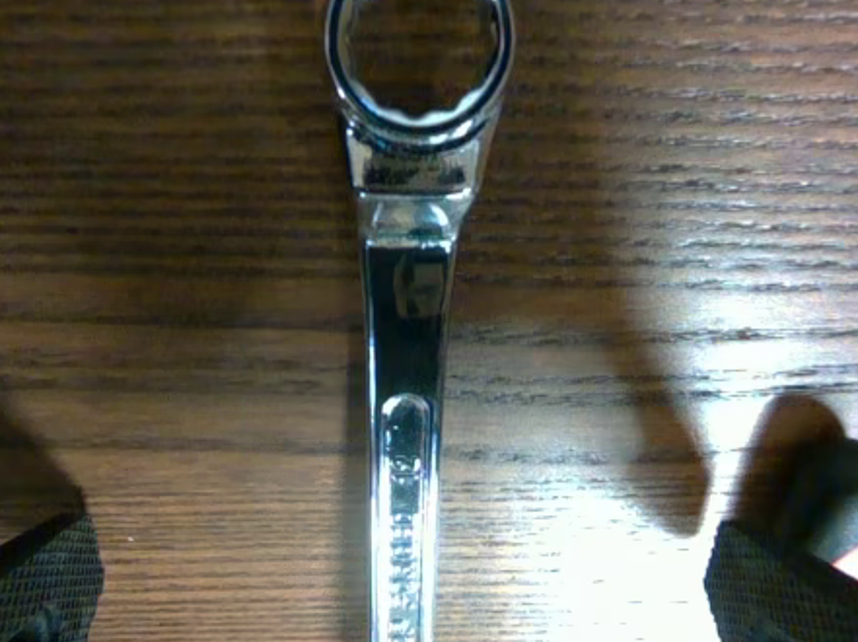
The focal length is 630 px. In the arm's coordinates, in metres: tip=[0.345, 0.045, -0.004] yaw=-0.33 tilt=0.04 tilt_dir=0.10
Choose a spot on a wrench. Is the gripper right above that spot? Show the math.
Wrench: at (409, 360)
Where the gripper would land: (401, 543)
Offset right in the picture ~ 0.001 m
Offset up in the picture ~ 0.032 m
Picture right, in the arm's axes = (cos(yaw), sin(yaw)) = (cos(-0.33), sin(-0.33)) = (0.946, -0.324)
Picture up, in the arm's axes = (-sin(yaw), cos(yaw)) = (0.324, 0.946)
Move = offset right * picture right + offset up * picture up = 0.001 * (0.946, -0.324) + 0.032 * (0.324, 0.946) = (0.011, 0.030) m
Target = tip + move = (0.345, 0.045) + (0.011, 0.030) = (0.356, 0.075) m
Distance to move = sqrt(0.011**2 + 0.030**2) = 0.032 m
Lined up (within 0.02 m)? 0.032 >= 0.02, so no
